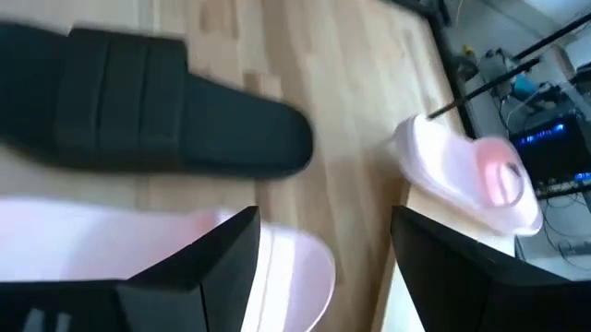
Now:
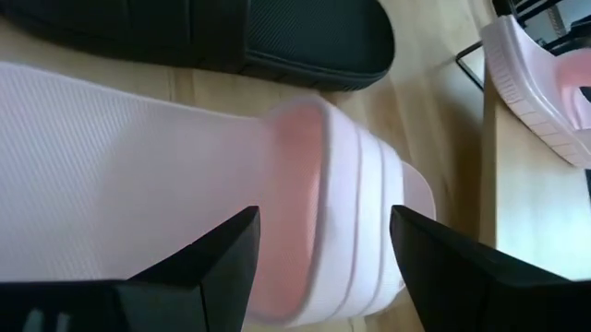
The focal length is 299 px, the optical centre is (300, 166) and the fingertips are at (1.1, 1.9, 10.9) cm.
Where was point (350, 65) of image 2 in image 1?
[274, 162]
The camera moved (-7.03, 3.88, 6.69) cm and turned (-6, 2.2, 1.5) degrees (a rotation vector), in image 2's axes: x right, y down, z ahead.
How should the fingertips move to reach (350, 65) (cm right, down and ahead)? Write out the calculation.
In image 1: (274, 162)
Lens distortion: small
With the camera's turn undone = (274, 162) rotated by (6, -2.2, -1.5) degrees = (262, 131)
Disparity in x = 262 - 350 = -88 px
Pixels from centre = 262 - 300 = -38 px
Depth = (focal length × move right - pixels from centre × move ahead) / disparity = (299 × (-7.03) - (-38) × 6.69) / (-88) = (-2101.97 - (-254.22)) / (-88) = -1847.75 / (-88) = 21.0 cm
Right of the camera = (x - centre x) × depth / focal length = (350 - 300) × 21.0 / 299 = 3.5 cm
Down from the camera = (y - centre y) × depth / focal length = (65 - 166) × 21.0 / 299 = -7.1 cm
Offset = (right, down, depth) - fingertips = (3.5, -7.1, 21.0) - (1.1, 1.9, 10.9) = (2.4, -9.0, 10.1) cm
Would the fingertips close on that exact spot? no
